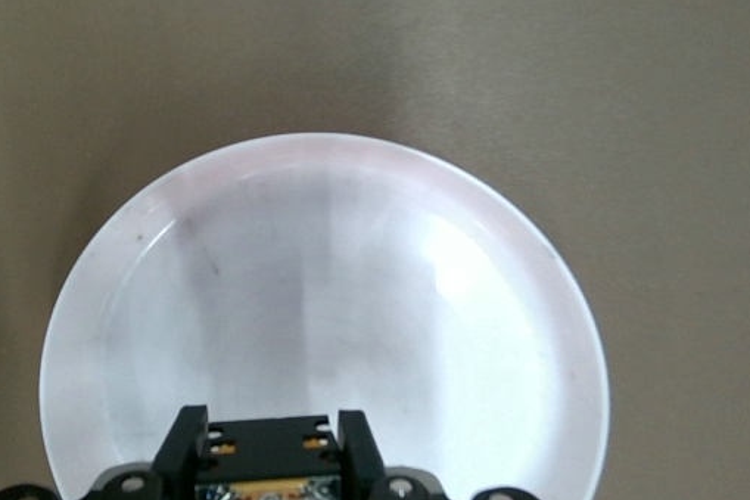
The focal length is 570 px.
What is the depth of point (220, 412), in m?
0.201
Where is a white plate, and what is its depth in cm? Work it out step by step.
Pixel: (293, 273)
Edge pixels: (55, 310), (597, 336)
Size in pixels = √((597 − 55)² + (336 − 310)²) = 543 px
True size ≈ 17.3 cm
Depth = focal length × true size ÷ size in pixels = 570 × 17.3 ÷ 543 = 18.2 cm
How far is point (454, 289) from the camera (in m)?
0.189
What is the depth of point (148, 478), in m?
0.118
